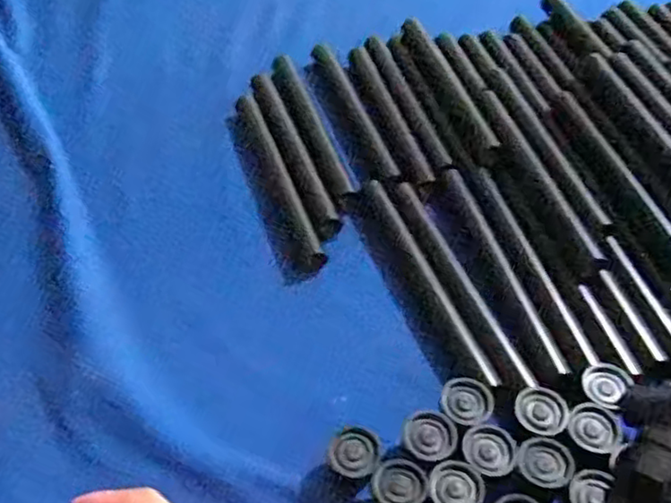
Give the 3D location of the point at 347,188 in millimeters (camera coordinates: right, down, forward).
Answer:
(11, -57, 588)

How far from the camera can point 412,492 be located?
0.41 metres

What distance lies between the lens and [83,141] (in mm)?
620

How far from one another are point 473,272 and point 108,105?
0.40 metres

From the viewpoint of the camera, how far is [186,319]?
51.9 centimetres

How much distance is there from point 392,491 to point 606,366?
0.18 m

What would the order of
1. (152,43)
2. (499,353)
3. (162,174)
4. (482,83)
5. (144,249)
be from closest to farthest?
1. (499,353)
2. (144,249)
3. (162,174)
4. (482,83)
5. (152,43)

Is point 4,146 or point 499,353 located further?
point 4,146

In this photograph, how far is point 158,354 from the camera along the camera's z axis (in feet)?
1.63

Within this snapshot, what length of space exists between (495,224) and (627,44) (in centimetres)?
26.1

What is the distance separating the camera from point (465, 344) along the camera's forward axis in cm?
48.7

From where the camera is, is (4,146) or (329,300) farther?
(4,146)

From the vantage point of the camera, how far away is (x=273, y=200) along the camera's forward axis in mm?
585

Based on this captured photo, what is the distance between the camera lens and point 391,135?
2.065ft

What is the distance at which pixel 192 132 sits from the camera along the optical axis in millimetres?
643

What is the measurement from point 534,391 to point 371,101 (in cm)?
34.5

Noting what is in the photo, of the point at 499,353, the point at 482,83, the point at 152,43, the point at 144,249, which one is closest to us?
the point at 499,353

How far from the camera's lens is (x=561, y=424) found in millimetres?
441

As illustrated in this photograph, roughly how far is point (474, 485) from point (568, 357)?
0.13 metres

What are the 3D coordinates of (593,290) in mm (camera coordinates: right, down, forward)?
(208, 31, 522)

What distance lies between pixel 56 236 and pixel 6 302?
67mm

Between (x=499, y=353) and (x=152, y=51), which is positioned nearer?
(x=499, y=353)

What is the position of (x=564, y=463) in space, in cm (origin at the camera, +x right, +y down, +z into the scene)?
(15.0, 13.9, 42.3)
